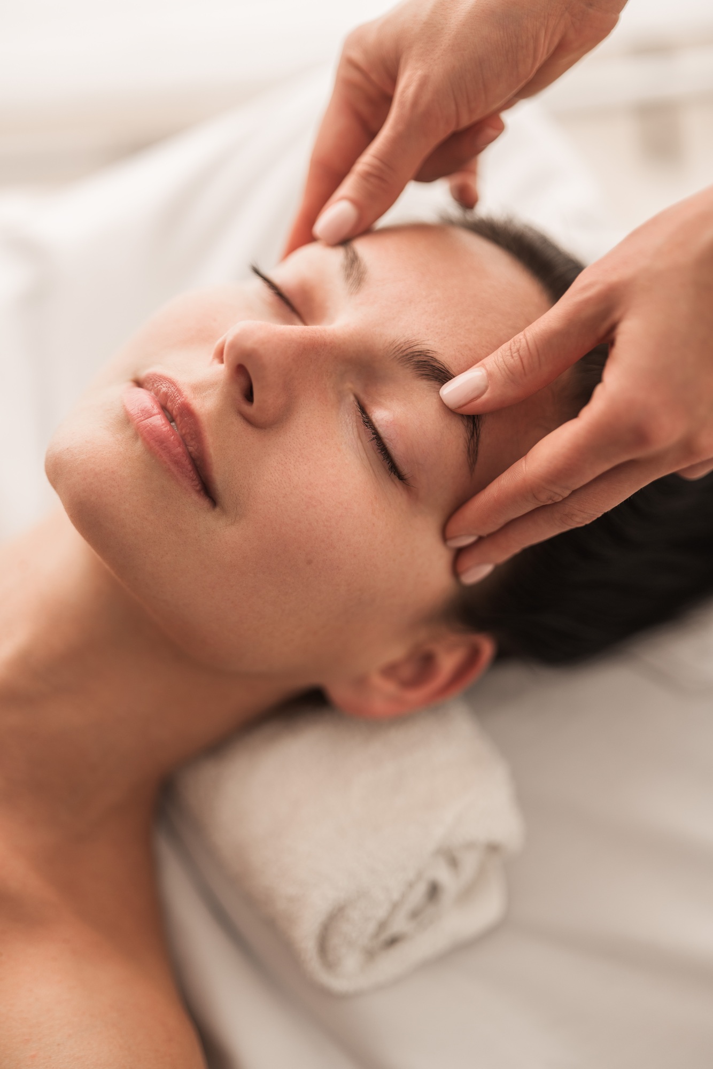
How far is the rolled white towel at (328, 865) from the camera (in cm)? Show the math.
Opposite edges: (248, 899), (497, 750)
Real span ~ 9.0 cm
Apparent span = sqrt((497 - 248)**2 + (899 - 750)**2) = 290 px
Focal length ~ 2410 px
Distance from the camera = focal length * real span / apparent span = 2410 * 9.0 / 290 = 74.8 cm
